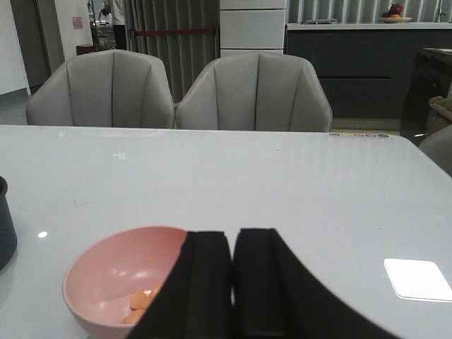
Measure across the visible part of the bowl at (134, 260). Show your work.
True size: about 7.7 cm
Opposite edges: (87, 248), (148, 290)
Size in the image = sqrt((148 - 87)^2 + (290 - 248)^2) = 74 px
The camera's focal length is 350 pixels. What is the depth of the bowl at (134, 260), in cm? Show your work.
Depth = focal length * true size / size in the image = 350 * 7.7 / 74 = 36.4 cm
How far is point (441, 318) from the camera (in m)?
0.336
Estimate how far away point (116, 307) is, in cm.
34.3
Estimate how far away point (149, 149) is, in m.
0.777
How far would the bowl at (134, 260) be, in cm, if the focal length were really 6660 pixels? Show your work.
Depth = focal length * true size / size in the image = 6660 * 7.7 / 74 = 693.0 cm
